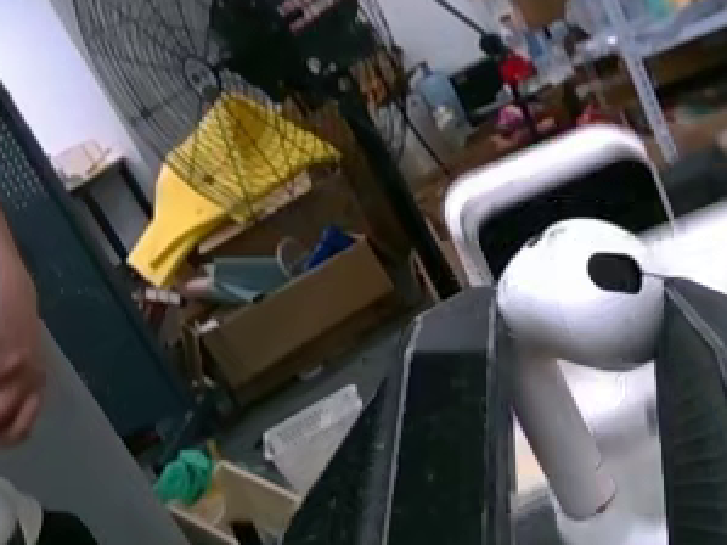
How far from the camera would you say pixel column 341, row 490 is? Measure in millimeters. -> 68
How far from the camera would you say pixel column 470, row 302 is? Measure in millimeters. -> 90
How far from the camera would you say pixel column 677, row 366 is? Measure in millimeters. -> 84
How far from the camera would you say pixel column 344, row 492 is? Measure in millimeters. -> 68
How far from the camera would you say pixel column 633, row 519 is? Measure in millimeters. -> 128
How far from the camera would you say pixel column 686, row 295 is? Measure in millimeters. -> 89
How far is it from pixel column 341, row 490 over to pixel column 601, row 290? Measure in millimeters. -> 38
